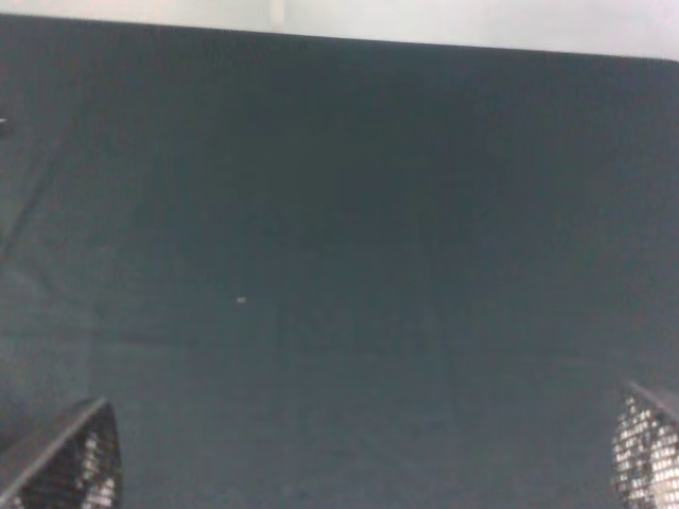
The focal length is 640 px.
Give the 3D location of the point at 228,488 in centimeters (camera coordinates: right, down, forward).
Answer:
(-6.4, 13.2, 36.8)

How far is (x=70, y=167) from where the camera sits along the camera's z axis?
52.0cm

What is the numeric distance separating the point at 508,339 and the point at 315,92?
29.2cm

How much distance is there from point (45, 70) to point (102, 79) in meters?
0.054

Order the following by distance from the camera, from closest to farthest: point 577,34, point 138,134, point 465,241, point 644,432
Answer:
point 644,432 < point 465,241 < point 138,134 < point 577,34

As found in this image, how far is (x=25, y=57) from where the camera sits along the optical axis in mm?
607

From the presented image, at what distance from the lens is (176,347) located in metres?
0.422

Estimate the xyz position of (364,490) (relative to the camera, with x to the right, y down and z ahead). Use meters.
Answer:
(0.013, 0.134, 0.371)

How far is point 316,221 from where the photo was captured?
0.496 metres

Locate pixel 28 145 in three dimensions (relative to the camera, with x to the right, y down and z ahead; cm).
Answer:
(-25.6, -9.0, 53.3)

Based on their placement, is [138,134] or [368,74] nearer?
[138,134]

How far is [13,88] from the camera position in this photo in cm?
57.8

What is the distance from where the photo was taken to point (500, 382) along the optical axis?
0.418 m

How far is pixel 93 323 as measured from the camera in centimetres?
43.0

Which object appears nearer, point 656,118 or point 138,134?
point 138,134

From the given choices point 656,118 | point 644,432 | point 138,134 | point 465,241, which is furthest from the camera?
point 656,118

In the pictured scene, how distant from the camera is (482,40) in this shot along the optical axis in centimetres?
64.5

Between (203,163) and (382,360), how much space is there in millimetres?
227

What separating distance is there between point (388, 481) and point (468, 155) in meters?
0.289

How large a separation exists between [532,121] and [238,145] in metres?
0.261

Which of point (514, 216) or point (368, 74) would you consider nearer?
point (514, 216)

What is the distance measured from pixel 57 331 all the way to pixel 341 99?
31.2 cm

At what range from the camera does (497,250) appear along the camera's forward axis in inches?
19.11
